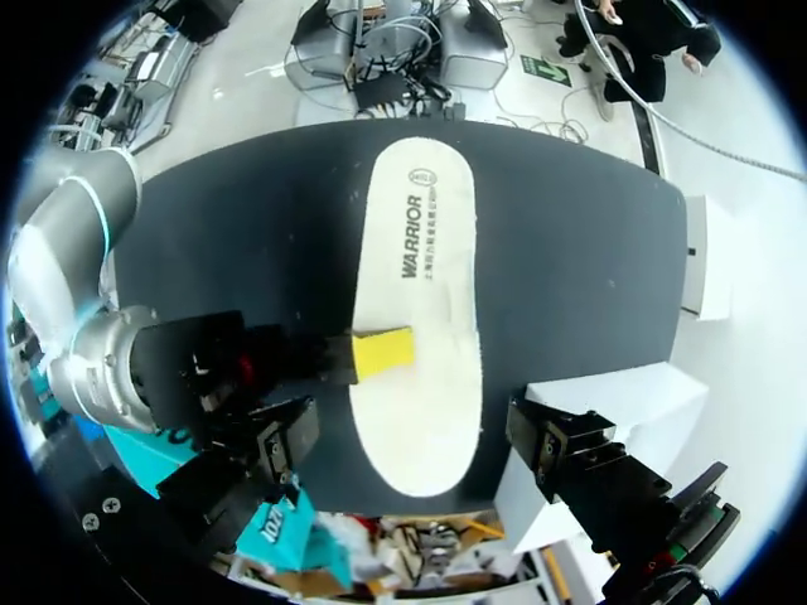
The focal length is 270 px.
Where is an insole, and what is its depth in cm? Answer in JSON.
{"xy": [416, 412], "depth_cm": 15.9}
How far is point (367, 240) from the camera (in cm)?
14.5
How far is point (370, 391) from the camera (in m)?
0.154
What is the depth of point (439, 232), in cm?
15.3
